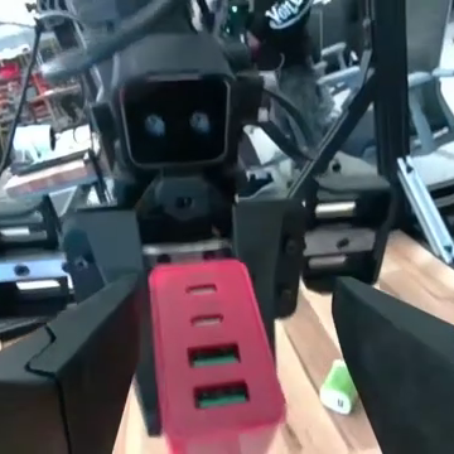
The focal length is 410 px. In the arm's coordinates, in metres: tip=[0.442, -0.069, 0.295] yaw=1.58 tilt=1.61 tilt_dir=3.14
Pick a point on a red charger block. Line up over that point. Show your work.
Red charger block: pixel (221, 399)
Spot straight below the gripper: (238, 302)
Gap right in the picture ≈ -0.008 m
Gap up in the picture ≈ -0.023 m
Picture right, in the arm's axes = (cos(yaw), sin(yaw)) = (cos(1.58), sin(1.58)) = (-0.009, 1.000)
Picture up, in the arm's axes = (-sin(yaw), cos(yaw)) = (-1.000, -0.009)
Move = gap right × picture right + gap up × picture up = -0.008 × (-0.009, 1.000) + (-0.023) × (-1.000, -0.009) = (0.023, -0.008) m
Target = tip + move = (0.442, -0.069) + (0.023, -0.008) = (0.465, -0.077) m
Length of the move = √(0.023² + (-0.008)²) = 0.024 m
Lined up to begin with (within 0.02 m)? 0.024 ≥ 0.02, so no
